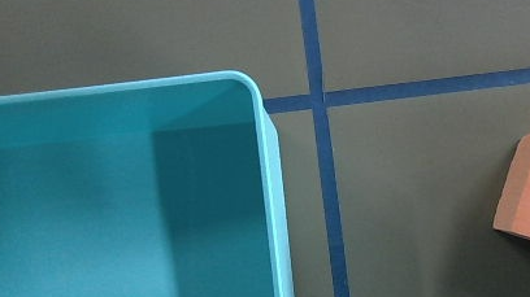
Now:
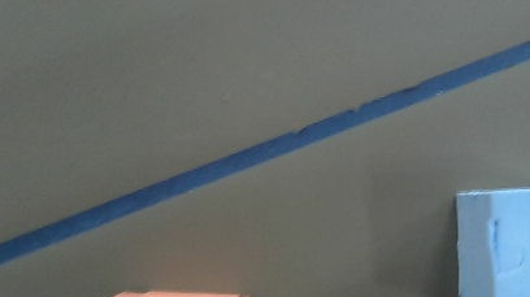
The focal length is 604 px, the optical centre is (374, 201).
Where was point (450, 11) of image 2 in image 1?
out of view
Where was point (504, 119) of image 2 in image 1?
out of view
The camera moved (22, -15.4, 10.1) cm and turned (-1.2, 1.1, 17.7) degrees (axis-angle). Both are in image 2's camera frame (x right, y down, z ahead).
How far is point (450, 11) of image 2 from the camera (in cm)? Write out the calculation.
In image 1: out of view, so can't triangulate
Estimated depth ~ 29.1 cm
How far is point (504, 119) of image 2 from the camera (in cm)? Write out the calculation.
In image 1: out of view, so can't triangulate
Estimated depth ~ 29.2 cm
